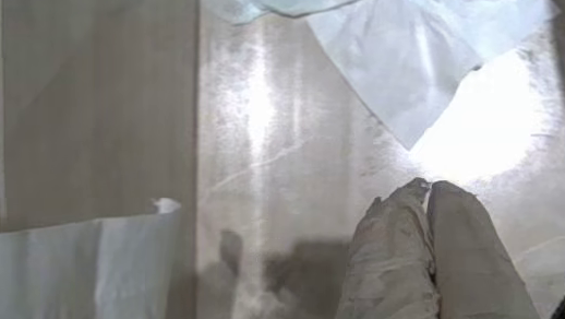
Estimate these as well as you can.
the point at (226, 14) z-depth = 23.6 inches
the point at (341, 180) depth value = 22.7 inches
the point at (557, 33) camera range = 22.6 inches
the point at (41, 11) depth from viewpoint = 14.4 inches
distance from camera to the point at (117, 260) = 8.7 inches
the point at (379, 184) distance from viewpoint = 22.6 inches
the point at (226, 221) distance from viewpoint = 23.1 inches
